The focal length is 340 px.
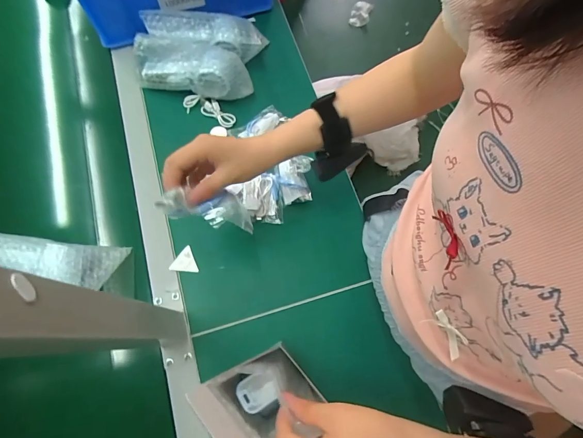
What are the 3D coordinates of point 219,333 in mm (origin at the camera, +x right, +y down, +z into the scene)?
(-101, 160, 477)

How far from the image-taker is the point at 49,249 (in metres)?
0.46

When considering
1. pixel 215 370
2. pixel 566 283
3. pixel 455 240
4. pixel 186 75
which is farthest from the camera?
pixel 186 75

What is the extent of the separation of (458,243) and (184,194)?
0.26 meters

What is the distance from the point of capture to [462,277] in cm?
25.0

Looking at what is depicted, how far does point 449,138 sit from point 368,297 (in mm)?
325

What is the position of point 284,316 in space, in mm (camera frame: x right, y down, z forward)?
(-10, 140, 491)

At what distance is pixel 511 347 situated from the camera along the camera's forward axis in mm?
201

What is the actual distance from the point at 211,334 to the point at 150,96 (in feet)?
1.45

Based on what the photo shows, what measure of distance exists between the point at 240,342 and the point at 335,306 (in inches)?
5.70

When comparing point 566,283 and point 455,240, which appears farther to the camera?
point 455,240

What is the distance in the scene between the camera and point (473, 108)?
0.658 feet

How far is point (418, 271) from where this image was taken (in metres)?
0.32

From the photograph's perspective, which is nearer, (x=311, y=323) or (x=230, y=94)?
(x=311, y=323)

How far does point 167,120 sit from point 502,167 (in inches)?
24.97

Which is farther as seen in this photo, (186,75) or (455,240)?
(186,75)

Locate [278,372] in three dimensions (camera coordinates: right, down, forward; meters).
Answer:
(-0.012, 0.140, 0.311)

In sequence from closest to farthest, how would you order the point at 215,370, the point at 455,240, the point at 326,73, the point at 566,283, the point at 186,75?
1. the point at 566,283
2. the point at 455,240
3. the point at 215,370
4. the point at 186,75
5. the point at 326,73

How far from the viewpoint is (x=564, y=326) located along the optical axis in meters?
0.17

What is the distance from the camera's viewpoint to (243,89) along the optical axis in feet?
1.91

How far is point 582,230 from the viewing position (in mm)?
157

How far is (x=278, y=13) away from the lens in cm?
69.3

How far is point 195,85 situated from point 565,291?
553mm
